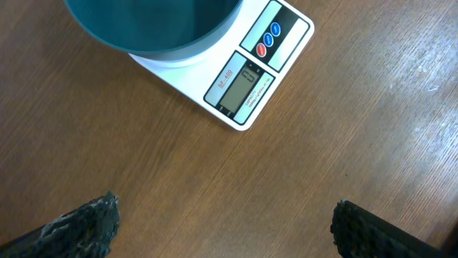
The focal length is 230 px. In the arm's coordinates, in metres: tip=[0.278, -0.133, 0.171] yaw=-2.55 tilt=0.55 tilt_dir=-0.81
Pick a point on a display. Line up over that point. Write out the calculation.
Display: at (247, 78)
Where the gripper would land: (244, 170)
Offset right in the picture ≈ 0.003 m
Offset up in the picture ≈ 0.105 m
Picture right, in the arm's axes = (cos(yaw), sin(yaw)) = (cos(-2.55), sin(-2.55)) = (-0.830, -0.558)
Picture up, in the arm's axes = (-sin(yaw), cos(yaw)) = (0.558, -0.830)
Move = offset right × picture right + offset up × picture up = 0.003 × (-0.830, -0.558) + 0.105 × (0.558, -0.830) = (0.056, -0.089) m
New position = tip + move = (0.278, -0.133) + (0.056, -0.089) = (0.334, -0.222) m
Distance to move = √(0.056² + (-0.089)²) = 0.105 m
Lined up before moving (within 0.02 m)? 0.105 ≥ 0.02, so no
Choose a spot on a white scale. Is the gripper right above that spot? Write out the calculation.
White scale: at (230, 78)
Where the gripper would land: (244, 170)
Offset right in the picture ≈ -0.016 m
Offset up in the picture ≈ 0.105 m
Picture right, in the arm's axes = (cos(yaw), sin(yaw)) = (cos(-2.55), sin(-2.55)) = (-0.830, -0.558)
Picture up, in the arm's axes = (-sin(yaw), cos(yaw)) = (0.558, -0.830)
Move = offset right × picture right + offset up × picture up = -0.016 × (-0.830, -0.558) + 0.105 × (0.558, -0.830) = (0.072, -0.078) m
New position = tip + move = (0.278, -0.133) + (0.072, -0.078) = (0.350, -0.211) m
Distance to move = √(0.072² + (-0.078)²) = 0.106 m
Lined up (within 0.02 m)? 0.106 ≥ 0.02, so no
